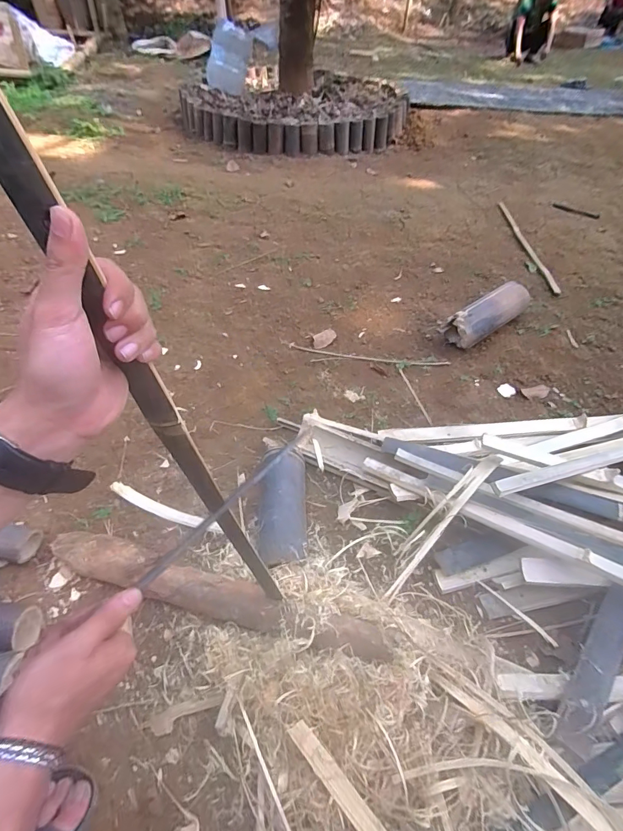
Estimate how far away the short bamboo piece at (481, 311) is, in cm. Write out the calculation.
Edges: (447, 340), (527, 290)
Actual size ≈ 29.4 cm
Apparent size = √((527 - 447)² + (340 - 290)²) = 94 px
Focal length ≈ 410 px
Distance = focal length × actual size / apparent size = 410 × 29.4 / 94 = 128.2 cm
